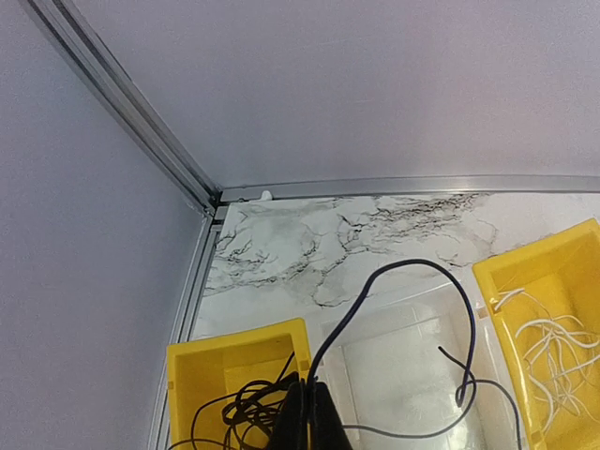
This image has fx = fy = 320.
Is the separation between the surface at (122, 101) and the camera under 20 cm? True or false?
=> False.
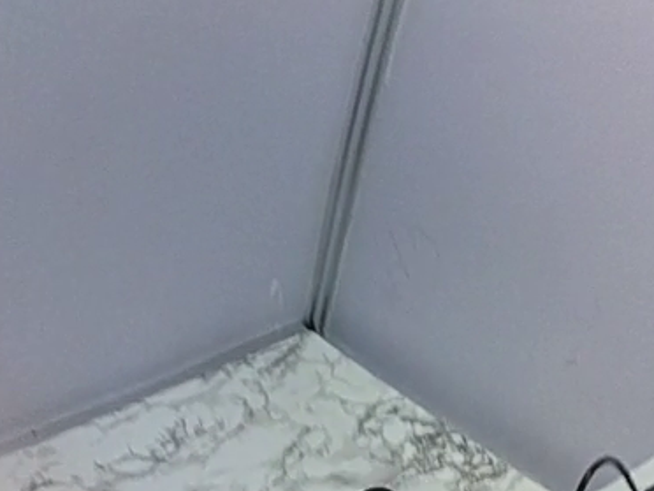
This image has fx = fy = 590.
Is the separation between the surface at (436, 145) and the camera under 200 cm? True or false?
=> True.
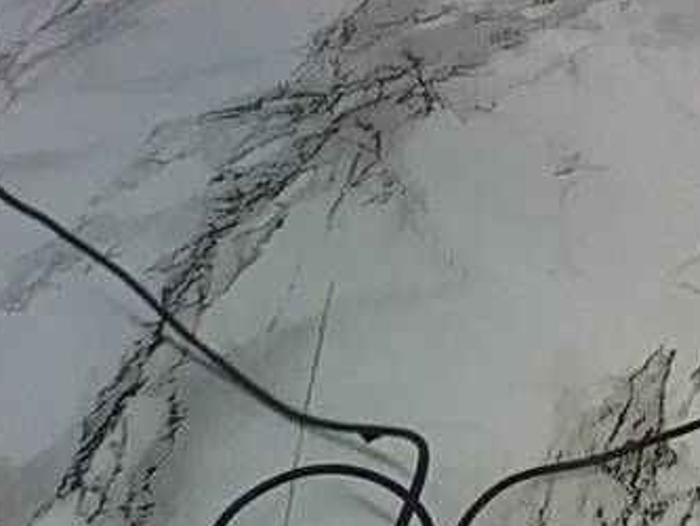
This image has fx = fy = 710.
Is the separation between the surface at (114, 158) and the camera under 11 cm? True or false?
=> False.
